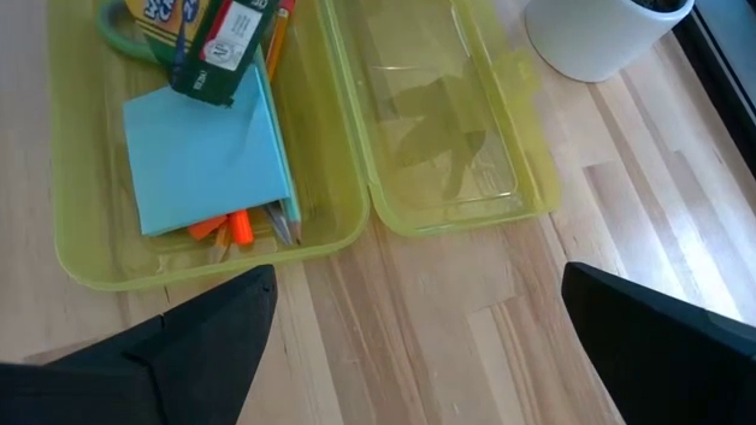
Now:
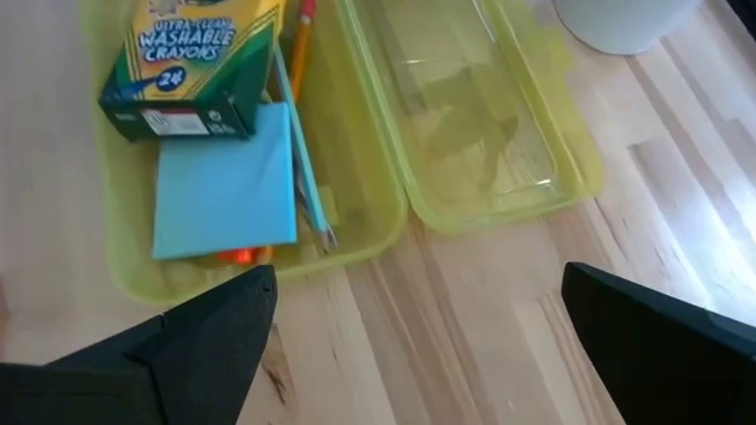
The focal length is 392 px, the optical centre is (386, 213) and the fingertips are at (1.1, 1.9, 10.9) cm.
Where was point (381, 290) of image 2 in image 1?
[338, 288]
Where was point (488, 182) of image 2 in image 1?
[452, 191]
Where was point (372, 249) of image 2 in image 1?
[332, 246]
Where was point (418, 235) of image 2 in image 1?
[379, 236]
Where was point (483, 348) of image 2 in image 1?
[434, 352]
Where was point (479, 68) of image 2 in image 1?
[452, 80]
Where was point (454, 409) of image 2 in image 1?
[401, 411]
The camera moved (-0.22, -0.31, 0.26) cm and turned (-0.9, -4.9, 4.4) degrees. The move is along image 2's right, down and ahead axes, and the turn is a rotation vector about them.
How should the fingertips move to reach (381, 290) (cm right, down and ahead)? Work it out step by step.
Match in image 1: (338, 288)
Lens distortion: small
Corrected for the turn = (338, 288) rotated by (0.9, 4.9, -4.4) degrees = (377, 283)
Shift in y = 283 - 290 = -7 px, too small to triangulate
Depth ~ 22.4 cm
Right of the camera = (x - centre x) * depth / focal length = (381 - 386) * 22.4 / 392 = -0.3 cm
Down from the camera = (y - centre y) * depth / focal length = (290 - 213) * 22.4 / 392 = 4.4 cm
Offset = (right, down, depth) - fingertips = (-0.3, 4.4, 22.4) - (1.1, 1.9, 10.9) = (-1.4, 2.5, 11.5) cm
Between the fingers? no
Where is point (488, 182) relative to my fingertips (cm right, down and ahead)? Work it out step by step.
Match in image 1: (452, 191)
Lens distortion: small
Corrected for the turn = (452, 191) rotated by (0.9, 4.9, -4.4) degrees = (485, 178)
Shift in y = 178 - 182 = -4 px, too small to triangulate
Depth ~ 25.7 cm
Right of the camera = (x - centre x) * depth / focal length = (488 - 386) * 25.7 / 392 = 6.7 cm
Down from the camera = (y - centre y) * depth / focal length = (182 - 213) * 25.7 / 392 = -2.0 cm
Offset = (right, down, depth) - fingertips = (6.7, -2.0, 25.7) - (1.1, 1.9, 10.9) = (5.6, -3.9, 14.8) cm
Between the fingers? no
